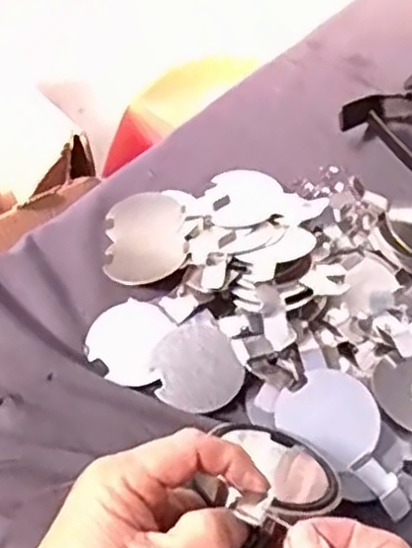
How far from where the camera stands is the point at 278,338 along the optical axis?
0.435m

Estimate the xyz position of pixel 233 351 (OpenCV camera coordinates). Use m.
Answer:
(0.016, 0.046, 0.436)

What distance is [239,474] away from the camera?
33.4 centimetres

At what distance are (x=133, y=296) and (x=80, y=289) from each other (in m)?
0.035

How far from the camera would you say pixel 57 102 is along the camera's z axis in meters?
1.387

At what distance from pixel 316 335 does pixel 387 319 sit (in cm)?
4.7

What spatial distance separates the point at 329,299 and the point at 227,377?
87mm

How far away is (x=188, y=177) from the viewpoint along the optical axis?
0.559 m

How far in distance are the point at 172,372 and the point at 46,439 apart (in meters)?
0.083

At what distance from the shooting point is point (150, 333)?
1.461ft

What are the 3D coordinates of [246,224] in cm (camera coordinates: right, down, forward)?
(2.7, -3.4, 49.9)

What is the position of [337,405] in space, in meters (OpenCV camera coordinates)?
(0.073, 0.073, 0.418)

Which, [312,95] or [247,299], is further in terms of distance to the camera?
[312,95]

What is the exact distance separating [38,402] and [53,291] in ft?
0.260

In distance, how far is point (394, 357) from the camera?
45.9 cm

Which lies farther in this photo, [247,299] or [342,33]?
[342,33]

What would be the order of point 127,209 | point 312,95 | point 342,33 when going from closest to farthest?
1. point 127,209
2. point 312,95
3. point 342,33

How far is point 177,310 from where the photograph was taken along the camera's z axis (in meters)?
0.453

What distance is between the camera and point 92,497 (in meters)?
0.311

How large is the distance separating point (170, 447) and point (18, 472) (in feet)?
0.332

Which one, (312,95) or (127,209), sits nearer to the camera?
(127,209)

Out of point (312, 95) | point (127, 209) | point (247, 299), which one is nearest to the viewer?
point (247, 299)

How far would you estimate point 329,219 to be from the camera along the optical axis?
0.526 meters
